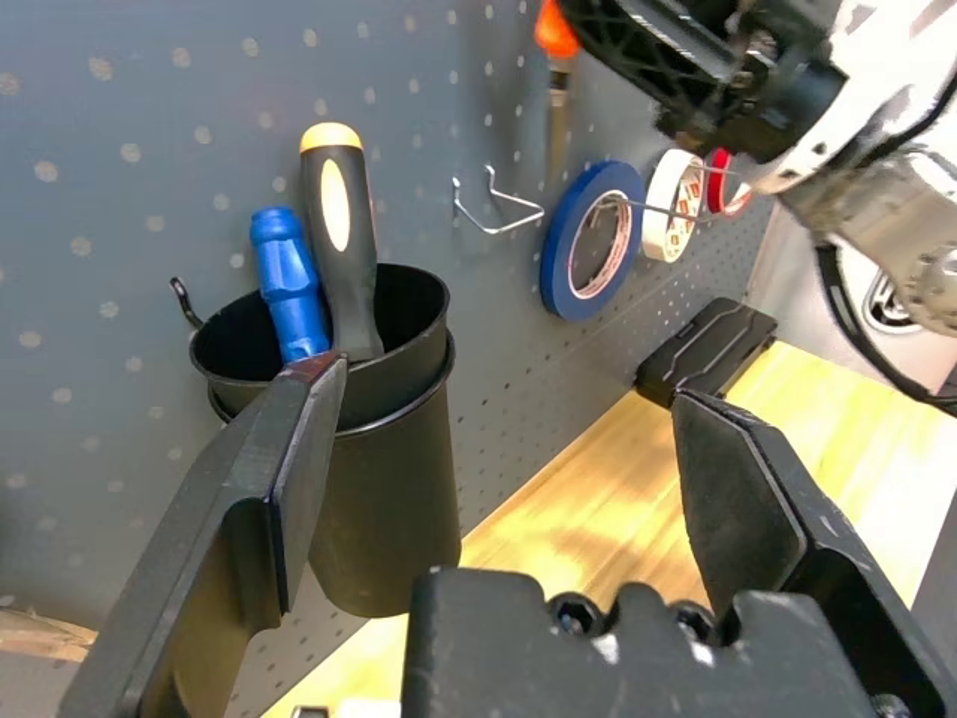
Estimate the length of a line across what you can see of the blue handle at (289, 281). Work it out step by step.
Real size ≈ 2.1 cm
Edge pixels: (260, 291), (316, 273)
Size in the image = √((316 - 260)² + (291 - 273)²) = 59 px
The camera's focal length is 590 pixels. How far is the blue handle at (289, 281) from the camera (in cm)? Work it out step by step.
Depth = focal length · real size / size in the image = 590 · 2.1 / 59 = 21.0 cm
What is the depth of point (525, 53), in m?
0.31
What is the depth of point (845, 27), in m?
0.22
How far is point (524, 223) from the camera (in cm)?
35.9
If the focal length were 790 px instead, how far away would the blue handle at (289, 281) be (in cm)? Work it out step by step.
Depth = focal length · real size / size in the image = 790 · 2.1 / 59 = 28.1 cm
